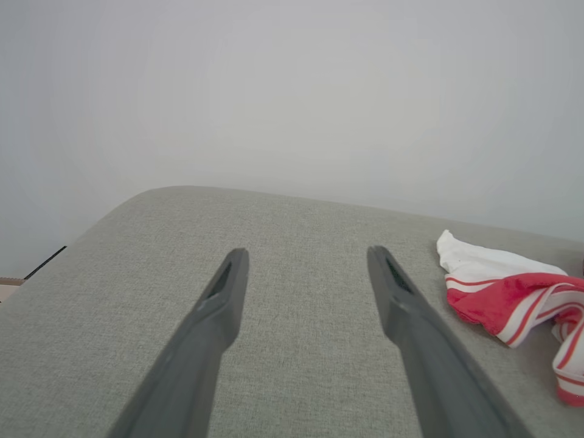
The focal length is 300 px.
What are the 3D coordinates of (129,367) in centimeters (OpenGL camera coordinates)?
(-11.7, -10.7, -22.2)

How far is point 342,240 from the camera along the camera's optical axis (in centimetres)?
36.3

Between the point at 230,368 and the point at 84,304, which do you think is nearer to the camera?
the point at 230,368

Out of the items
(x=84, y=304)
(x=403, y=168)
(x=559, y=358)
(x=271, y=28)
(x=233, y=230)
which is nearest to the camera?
(x=559, y=358)

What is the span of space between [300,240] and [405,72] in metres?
0.352

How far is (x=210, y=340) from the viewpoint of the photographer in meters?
0.074

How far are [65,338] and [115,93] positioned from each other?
0.457m

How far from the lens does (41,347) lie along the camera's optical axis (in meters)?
0.236

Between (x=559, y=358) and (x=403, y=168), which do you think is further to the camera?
(x=403, y=168)

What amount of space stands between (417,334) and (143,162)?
25.29 inches

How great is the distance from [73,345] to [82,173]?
508 millimetres

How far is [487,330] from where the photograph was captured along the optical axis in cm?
25.4

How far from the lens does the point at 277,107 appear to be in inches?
20.98

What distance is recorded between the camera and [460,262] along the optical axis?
0.320 metres

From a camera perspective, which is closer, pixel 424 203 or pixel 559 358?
pixel 559 358

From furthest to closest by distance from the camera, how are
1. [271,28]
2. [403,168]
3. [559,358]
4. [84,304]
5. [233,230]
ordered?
[403,168], [271,28], [233,230], [84,304], [559,358]

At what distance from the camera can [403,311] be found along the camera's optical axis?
0.073m

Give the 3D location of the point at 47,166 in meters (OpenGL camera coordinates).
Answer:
(-0.502, 0.108, -0.627)

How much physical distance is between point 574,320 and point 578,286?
0.091ft

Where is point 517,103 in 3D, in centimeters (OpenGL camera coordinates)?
(39.9, 20.6, -49.5)

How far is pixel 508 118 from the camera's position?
1.671 feet

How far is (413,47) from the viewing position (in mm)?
467

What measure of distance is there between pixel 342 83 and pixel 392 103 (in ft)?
0.313
